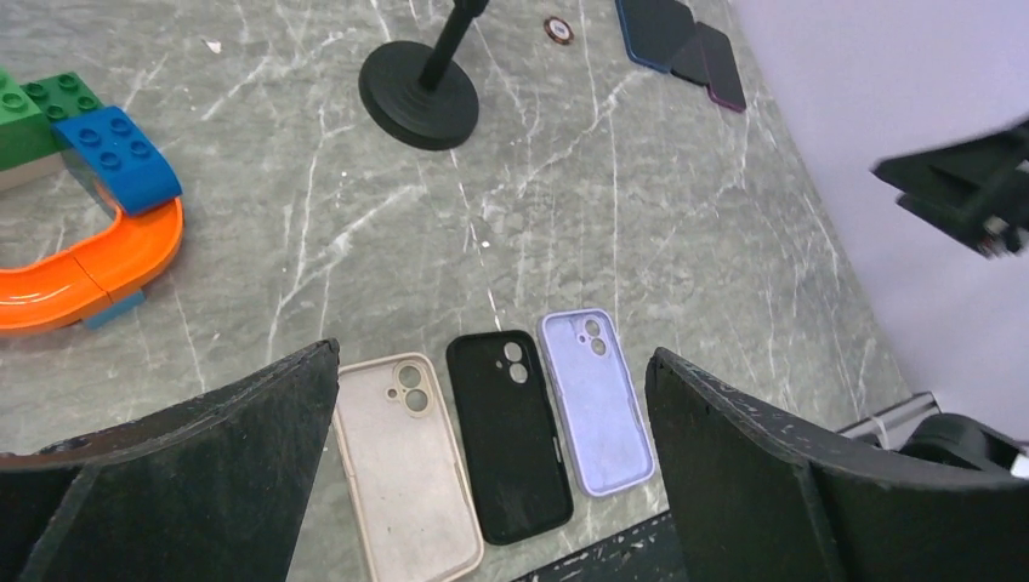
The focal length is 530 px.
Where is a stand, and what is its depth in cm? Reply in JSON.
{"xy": [419, 109], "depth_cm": 44.7}
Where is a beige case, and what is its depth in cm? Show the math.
Position in the image: (404, 468)
Endpoints: (349, 485), (463, 458)
Apparent size = √((463 − 349)² + (485 − 458)²) = 117 px
Physical size ≈ 7.9 cm
Depth = focal length × physical size ÷ apparent size = 530 × 7.9 ÷ 117 = 35.8 cm
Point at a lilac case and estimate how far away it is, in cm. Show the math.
Position in the image: (596, 400)
Endpoints: (573, 311), (621, 490)
Apparent size = √((621 − 573)² + (490 − 311)²) = 185 px
Physical size ≈ 15.5 cm
Depth = focal length × physical size ÷ apparent size = 530 × 15.5 ÷ 185 = 44.4 cm
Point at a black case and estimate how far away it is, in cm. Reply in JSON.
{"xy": [509, 435], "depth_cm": 39.4}
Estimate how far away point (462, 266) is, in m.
0.434
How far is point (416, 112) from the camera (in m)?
0.446
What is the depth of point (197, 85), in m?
0.380
